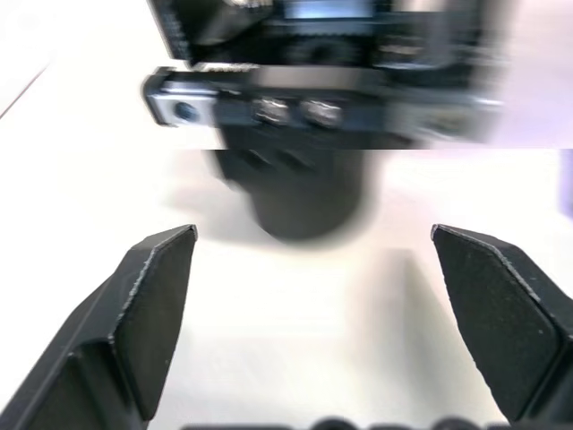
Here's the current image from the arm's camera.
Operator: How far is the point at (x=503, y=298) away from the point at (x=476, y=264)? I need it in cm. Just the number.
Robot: 1.1
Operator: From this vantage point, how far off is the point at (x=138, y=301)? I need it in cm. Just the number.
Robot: 6.4
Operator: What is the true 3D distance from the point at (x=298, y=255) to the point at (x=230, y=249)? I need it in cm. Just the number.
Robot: 2.3
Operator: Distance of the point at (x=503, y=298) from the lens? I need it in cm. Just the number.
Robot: 7.0
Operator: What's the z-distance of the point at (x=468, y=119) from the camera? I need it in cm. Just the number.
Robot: 7.0
